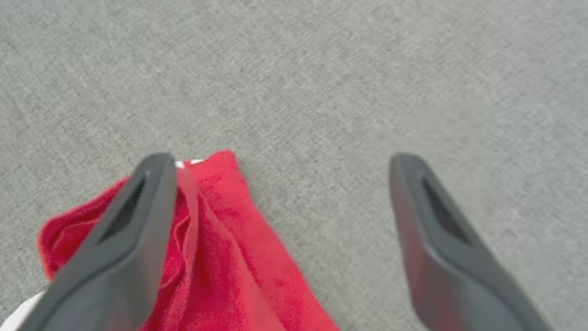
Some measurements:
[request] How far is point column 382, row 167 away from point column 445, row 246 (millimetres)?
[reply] Around 156 millimetres.
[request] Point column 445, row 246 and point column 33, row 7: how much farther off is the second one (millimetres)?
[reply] Around 193 millimetres.
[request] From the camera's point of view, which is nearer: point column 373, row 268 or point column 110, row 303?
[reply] Point column 110, row 303.
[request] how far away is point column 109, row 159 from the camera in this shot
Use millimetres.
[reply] Around 238 millimetres.
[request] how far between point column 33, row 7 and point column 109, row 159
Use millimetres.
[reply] Around 106 millimetres.
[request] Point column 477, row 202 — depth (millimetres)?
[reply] Around 234 millimetres.
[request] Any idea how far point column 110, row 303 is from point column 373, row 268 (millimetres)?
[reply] Around 154 millimetres.
